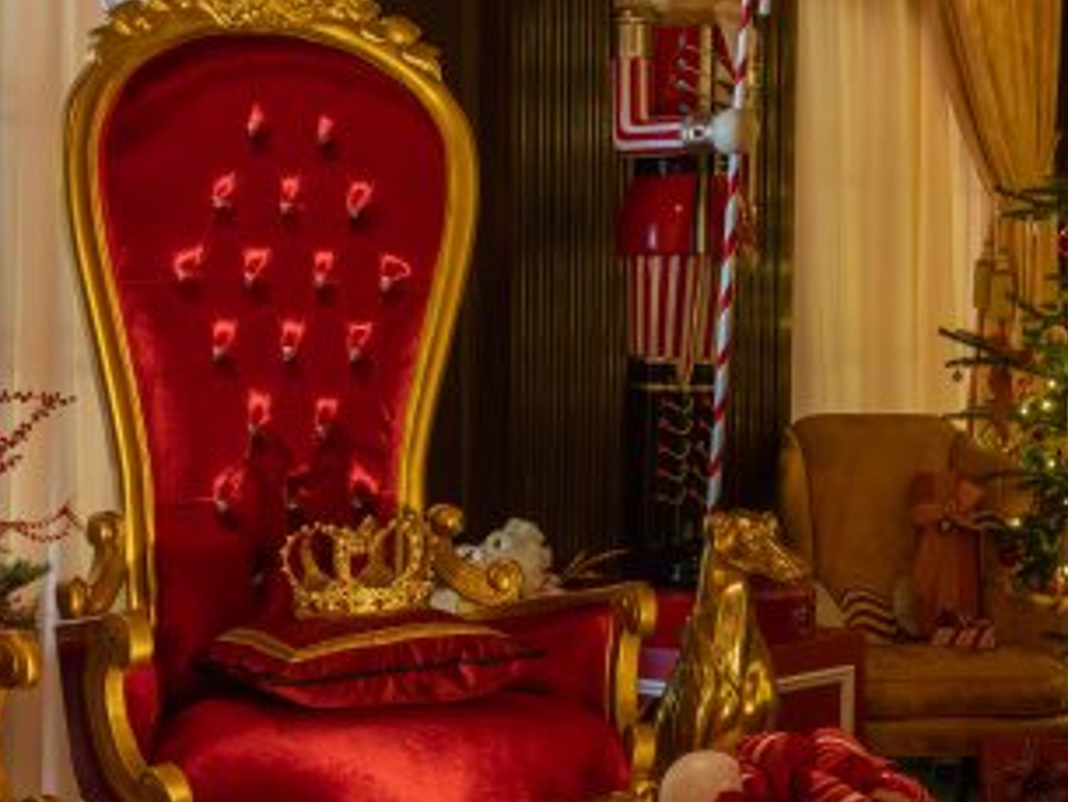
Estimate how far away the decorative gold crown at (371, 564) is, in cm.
330.4
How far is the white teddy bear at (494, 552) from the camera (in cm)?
434.8
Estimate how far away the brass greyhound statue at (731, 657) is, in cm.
310.0
